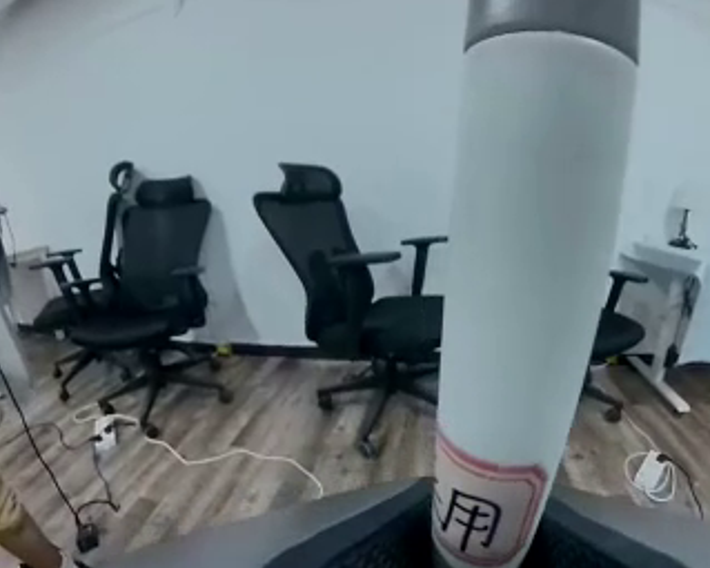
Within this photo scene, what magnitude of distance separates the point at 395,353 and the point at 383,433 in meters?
0.399

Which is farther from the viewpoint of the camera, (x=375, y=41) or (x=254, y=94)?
(x=254, y=94)

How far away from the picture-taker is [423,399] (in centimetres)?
132.8

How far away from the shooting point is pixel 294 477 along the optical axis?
1.099 metres

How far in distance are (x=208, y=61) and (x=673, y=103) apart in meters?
2.463

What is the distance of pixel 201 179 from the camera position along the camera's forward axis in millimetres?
1866

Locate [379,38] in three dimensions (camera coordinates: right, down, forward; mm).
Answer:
(48, -1177, 1475)

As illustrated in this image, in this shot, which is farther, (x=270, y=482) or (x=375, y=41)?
(x=375, y=41)

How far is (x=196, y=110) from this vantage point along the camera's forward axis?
1778mm

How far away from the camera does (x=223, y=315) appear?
6.722ft

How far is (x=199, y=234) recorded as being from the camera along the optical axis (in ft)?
6.023

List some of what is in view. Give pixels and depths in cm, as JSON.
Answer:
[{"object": "white broom handle", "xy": [517, 266], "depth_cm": 4.0}]

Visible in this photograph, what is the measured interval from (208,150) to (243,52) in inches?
21.00

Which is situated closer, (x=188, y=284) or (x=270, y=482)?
(x=270, y=482)

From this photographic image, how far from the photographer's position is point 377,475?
106.3 cm

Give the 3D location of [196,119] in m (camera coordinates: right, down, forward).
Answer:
(-0.886, -0.877, 1.791)

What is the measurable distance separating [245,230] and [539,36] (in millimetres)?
1955

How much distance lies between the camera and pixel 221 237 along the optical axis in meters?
1.922
